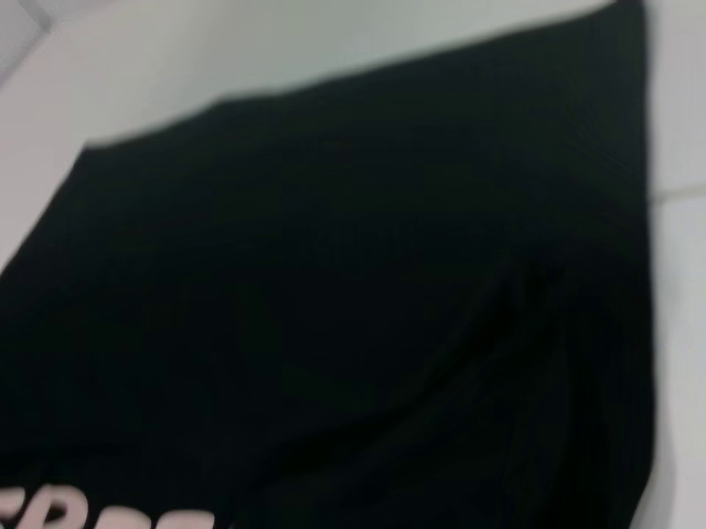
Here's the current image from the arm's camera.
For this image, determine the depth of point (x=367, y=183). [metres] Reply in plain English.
0.429 meters.
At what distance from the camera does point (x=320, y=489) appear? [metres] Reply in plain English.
It's 0.298 meters away.
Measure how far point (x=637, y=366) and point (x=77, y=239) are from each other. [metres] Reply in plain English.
Approximately 0.447 meters.
